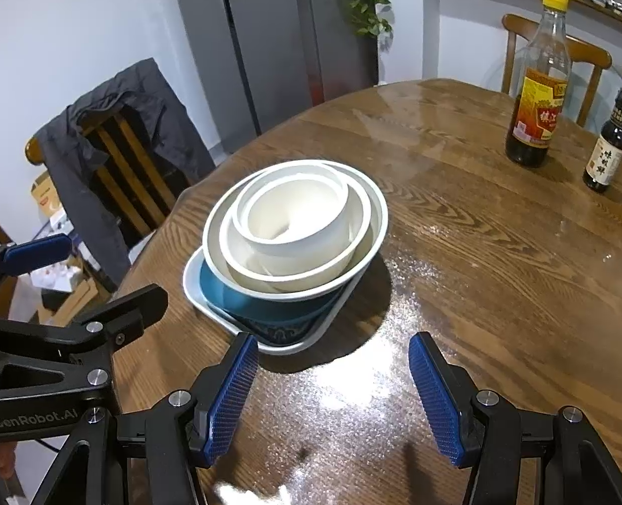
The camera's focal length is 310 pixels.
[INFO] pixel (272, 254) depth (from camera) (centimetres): 20
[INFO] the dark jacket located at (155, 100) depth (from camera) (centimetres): 73
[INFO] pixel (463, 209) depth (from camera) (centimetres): 30
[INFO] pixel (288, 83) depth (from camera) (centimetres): 116
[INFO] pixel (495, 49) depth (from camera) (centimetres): 95
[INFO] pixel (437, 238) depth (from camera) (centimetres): 28
